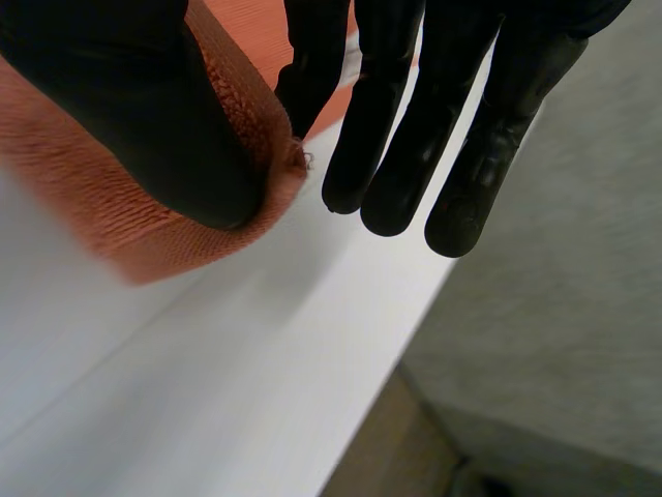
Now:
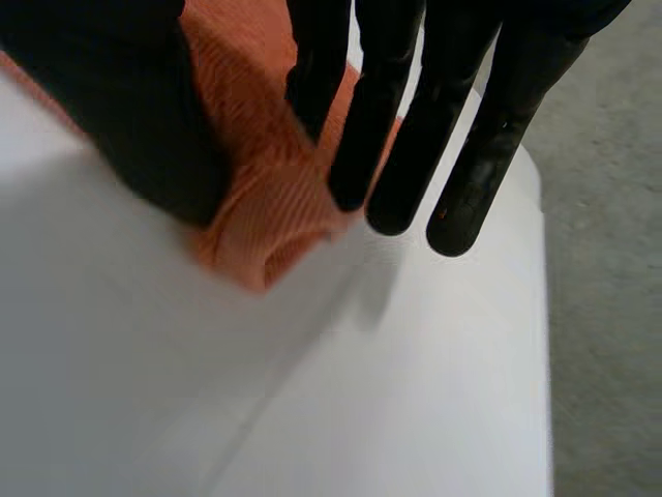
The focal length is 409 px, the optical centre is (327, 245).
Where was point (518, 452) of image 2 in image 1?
[422, 275]
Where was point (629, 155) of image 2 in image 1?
[626, 105]
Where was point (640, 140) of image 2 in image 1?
[640, 93]
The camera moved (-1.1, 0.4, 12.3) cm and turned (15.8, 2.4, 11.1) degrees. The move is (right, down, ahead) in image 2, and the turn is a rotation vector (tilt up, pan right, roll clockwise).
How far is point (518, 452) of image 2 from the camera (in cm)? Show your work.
Match in image 1: (422, 275)
Lens distortion: small
Without the rotation = (422, 275) rotated by (-15.8, -2.4, -11.1) degrees = (424, 374)
Disparity in x = 424 - 518 = -94 px
Pixels from centre = 424 - 327 = 97 px
Depth = (focal length × move right - pixels from centre × move ahead) / disparity = (409 × (-1.1) - 97 × 12.3) / (-94) = (-449.9 - 1193.1) / (-94) = -1643 / (-94) = 17.5 cm
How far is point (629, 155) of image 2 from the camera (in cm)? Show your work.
Match in image 1: (626, 105)
Lens distortion: small
Without the rotation = (626, 105) rotated by (-15.8, -2.4, -11.1) degrees = (563, 177)
Disparity in x = 563 - 629 = -66 px
Pixels from centre = 563 - 327 = 236 px
Depth = (focal length × move right - pixels from centre × move ahead) / disparity = (409 × (-1.1) - 236 × 12.3) / (-66) = (-449.9 - 2902.8) / (-66) = -3352.7 / (-66) = 50.8 cm
